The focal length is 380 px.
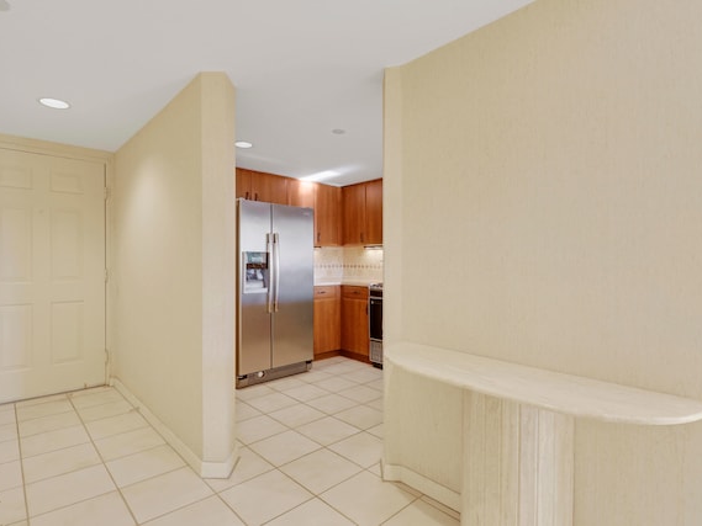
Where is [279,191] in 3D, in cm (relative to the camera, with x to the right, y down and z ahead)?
(-90, -90, 467)

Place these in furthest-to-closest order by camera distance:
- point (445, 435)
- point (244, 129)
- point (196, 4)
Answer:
point (244, 129) → point (445, 435) → point (196, 4)

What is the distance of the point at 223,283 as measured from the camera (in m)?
2.23

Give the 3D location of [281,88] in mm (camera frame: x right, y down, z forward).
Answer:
(-446, -1125, 2398)

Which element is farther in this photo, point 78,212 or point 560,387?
point 78,212

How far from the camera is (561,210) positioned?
5.11 ft

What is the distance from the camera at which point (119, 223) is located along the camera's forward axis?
143 inches

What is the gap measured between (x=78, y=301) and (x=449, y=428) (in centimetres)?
364

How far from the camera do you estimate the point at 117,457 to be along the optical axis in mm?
2390

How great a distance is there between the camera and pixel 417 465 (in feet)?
6.83

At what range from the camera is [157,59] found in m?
2.06

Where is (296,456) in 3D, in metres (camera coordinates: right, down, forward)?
(-0.36, 1.26, 2.44)

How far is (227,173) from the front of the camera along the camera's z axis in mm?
2247

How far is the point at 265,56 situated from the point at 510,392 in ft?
6.61

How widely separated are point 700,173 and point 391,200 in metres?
1.30

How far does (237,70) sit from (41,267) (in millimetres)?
2804

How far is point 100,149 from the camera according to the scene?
3.68 metres

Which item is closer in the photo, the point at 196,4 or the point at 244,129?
the point at 196,4

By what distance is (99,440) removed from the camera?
2.61m

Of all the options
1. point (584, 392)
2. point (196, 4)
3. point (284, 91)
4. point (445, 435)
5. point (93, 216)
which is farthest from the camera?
point (93, 216)

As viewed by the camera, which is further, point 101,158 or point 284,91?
point 101,158

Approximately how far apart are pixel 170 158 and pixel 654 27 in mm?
2643

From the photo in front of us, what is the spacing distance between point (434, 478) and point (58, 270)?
12.2 ft
